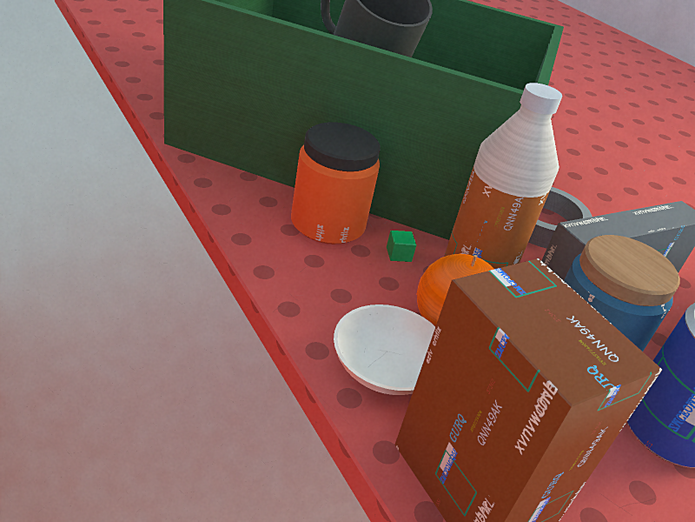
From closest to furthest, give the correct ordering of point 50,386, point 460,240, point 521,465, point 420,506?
point 521,465 < point 420,506 < point 460,240 < point 50,386

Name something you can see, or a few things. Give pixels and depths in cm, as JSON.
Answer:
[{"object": "box", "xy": [518, 397], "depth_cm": 33.5}, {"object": "bowl", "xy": [383, 347], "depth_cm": 52.9}]

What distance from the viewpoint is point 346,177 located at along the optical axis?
58.5 centimetres

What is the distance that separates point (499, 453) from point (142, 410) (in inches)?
41.00

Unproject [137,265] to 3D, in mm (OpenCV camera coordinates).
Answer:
(-517, 12, 1589)

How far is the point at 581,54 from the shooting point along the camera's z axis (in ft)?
4.178

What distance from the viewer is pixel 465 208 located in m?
0.574

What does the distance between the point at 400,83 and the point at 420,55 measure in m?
0.257

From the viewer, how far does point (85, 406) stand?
124.4 centimetres

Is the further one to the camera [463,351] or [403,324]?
[403,324]

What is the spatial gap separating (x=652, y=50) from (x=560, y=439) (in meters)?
1.311

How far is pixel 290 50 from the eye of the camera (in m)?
0.621

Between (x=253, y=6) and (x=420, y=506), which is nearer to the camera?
(x=420, y=506)

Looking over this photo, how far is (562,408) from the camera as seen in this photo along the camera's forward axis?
0.309m

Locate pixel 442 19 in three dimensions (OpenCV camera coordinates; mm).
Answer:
(118, -300, 802)

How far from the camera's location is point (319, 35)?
0.604 meters

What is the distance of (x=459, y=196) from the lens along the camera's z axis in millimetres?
645

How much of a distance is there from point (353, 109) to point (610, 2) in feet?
3.678
